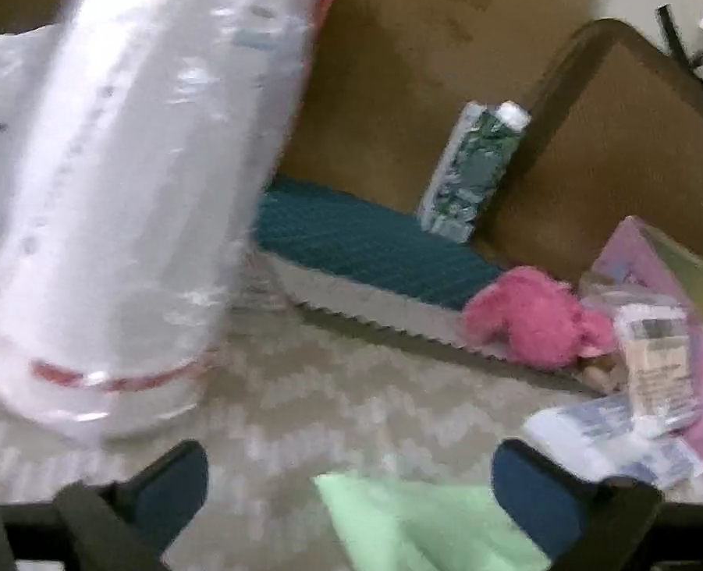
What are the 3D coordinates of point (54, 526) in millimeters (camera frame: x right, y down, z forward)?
(-49, 38, 80)

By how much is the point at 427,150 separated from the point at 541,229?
0.148 meters

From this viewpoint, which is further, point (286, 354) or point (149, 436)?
point (286, 354)

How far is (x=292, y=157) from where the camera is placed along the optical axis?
0.500 metres

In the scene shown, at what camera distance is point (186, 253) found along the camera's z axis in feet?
0.525

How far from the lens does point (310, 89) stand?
1.560 ft

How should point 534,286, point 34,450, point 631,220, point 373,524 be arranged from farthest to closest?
point 631,220
point 534,286
point 373,524
point 34,450

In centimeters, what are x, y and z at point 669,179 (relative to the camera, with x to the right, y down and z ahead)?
(34.4, -11.8, 55.7)

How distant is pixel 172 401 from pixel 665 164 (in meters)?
0.564

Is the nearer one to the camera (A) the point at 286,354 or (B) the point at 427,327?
(A) the point at 286,354

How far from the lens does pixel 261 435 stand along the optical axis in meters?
0.203

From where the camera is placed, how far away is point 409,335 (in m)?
0.308

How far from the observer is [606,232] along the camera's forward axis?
0.579 meters

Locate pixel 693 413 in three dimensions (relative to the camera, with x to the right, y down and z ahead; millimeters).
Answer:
(200, 73, 293)

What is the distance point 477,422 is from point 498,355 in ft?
0.241

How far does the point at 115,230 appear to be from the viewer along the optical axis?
0.142 m

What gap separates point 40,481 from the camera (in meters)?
0.146

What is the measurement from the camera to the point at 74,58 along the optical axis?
0.415 feet

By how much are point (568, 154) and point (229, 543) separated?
49.6cm

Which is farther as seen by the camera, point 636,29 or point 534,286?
point 636,29

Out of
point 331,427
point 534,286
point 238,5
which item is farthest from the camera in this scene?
point 534,286

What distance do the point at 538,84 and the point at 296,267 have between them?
330 mm
